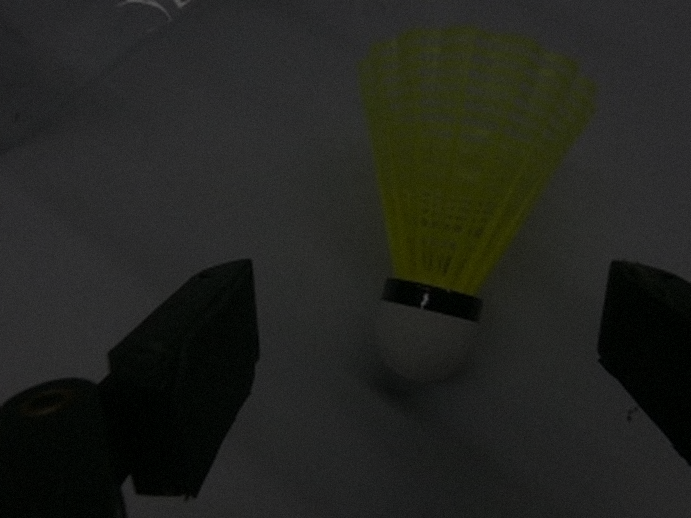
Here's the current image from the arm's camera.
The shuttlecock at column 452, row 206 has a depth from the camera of 11.1 centimetres.
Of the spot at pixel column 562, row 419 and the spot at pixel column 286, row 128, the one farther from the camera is the spot at pixel column 286, row 128.
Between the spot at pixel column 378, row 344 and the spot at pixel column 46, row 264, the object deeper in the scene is the spot at pixel column 46, row 264.
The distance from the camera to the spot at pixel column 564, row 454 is 12.0 centimetres.
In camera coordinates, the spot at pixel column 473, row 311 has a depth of 11.2 centimetres.
